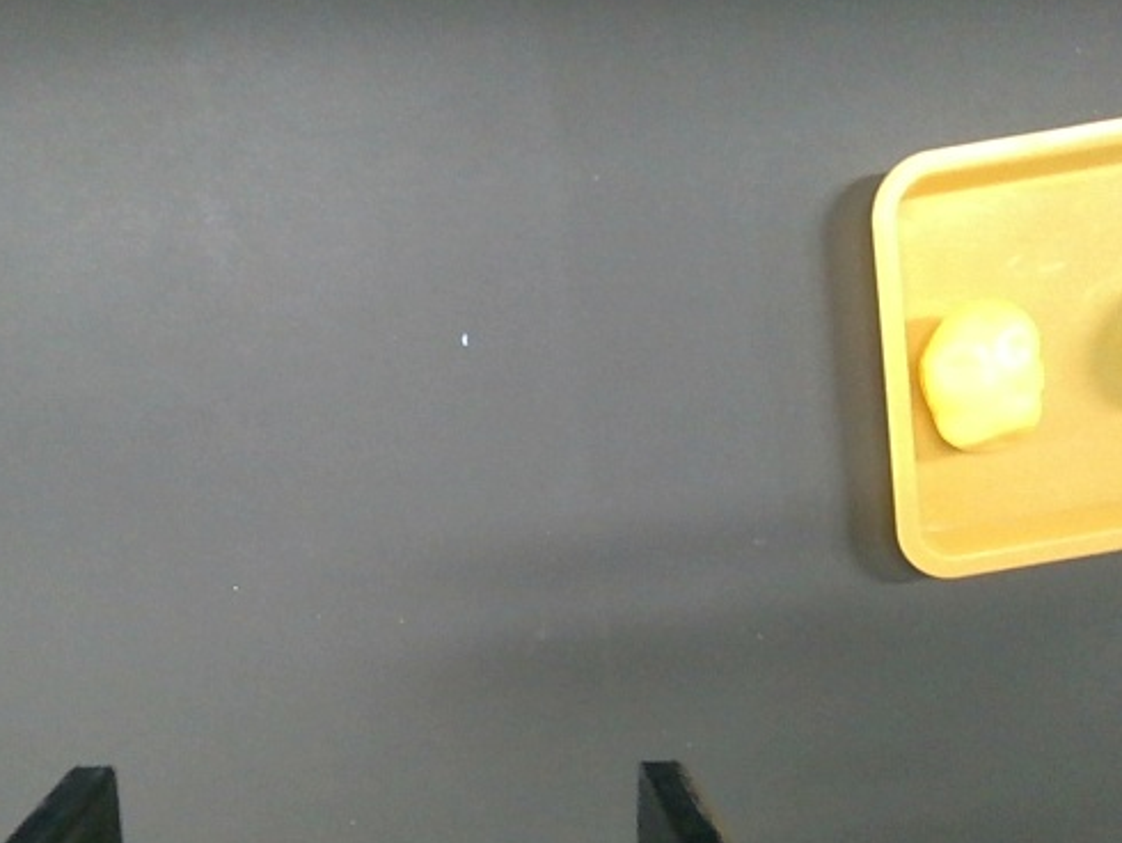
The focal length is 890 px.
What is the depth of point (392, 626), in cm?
56.9
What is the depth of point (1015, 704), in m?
0.589
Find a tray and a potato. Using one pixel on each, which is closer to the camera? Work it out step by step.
Tray: pixel (981, 541), depth: about 56.4 cm
Potato: pixel (981, 372), depth: about 51.1 cm
Compare the depths: 51.1 < 56.4
Closer: potato
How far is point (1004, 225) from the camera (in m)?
0.545
